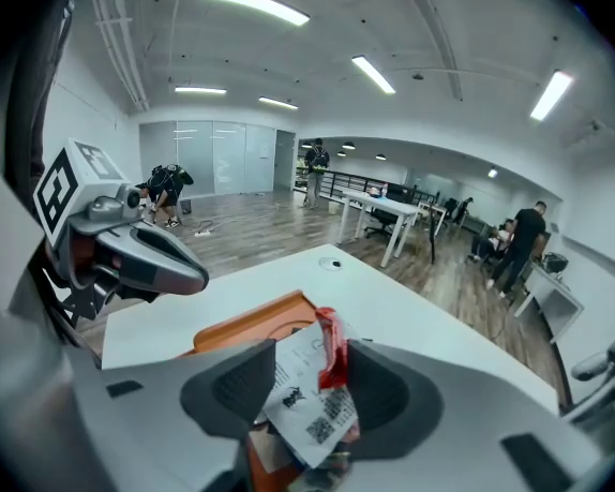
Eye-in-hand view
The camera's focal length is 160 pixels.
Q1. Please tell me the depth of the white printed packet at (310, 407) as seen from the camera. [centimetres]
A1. Its depth is about 6.8 cm.

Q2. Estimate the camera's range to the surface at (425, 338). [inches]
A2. 9.1 in.

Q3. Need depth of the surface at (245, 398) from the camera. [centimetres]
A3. It's about 6.2 cm away.

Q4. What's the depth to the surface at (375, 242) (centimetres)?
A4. Its depth is about 253.4 cm.

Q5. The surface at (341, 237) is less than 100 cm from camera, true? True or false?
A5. False

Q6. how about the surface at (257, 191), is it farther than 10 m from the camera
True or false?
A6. False

